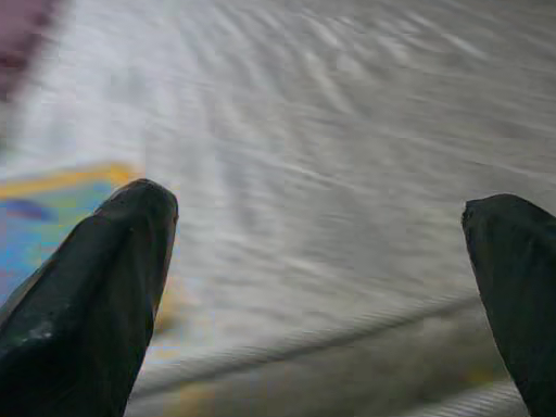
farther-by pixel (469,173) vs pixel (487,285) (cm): 30
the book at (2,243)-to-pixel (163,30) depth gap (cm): 34
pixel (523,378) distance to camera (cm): 8
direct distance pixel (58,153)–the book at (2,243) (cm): 11
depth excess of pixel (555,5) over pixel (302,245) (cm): 60
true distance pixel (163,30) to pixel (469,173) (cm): 47
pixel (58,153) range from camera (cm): 39
